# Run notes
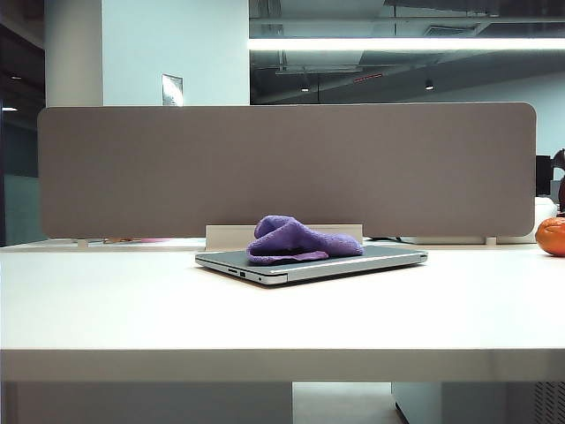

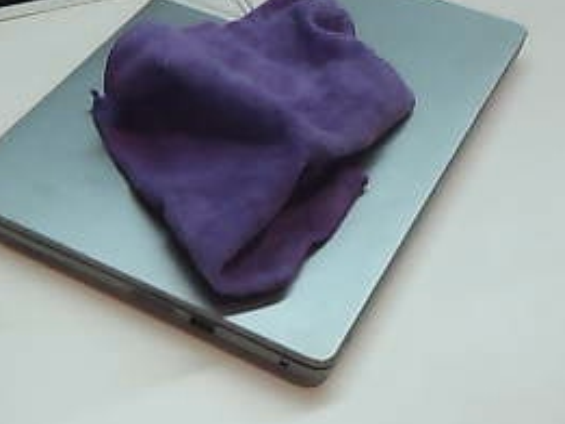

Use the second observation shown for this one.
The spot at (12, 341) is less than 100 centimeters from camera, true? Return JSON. {"estimate": true}
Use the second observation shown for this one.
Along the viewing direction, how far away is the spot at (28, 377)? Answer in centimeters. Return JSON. {"estimate_cm": 45.5}
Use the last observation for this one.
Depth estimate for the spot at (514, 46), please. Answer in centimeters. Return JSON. {"estimate_cm": 65.7}
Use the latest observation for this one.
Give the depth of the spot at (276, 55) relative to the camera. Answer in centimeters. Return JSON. {"estimate_cm": 58.4}
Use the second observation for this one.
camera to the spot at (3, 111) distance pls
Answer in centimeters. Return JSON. {"estimate_cm": 59.2}
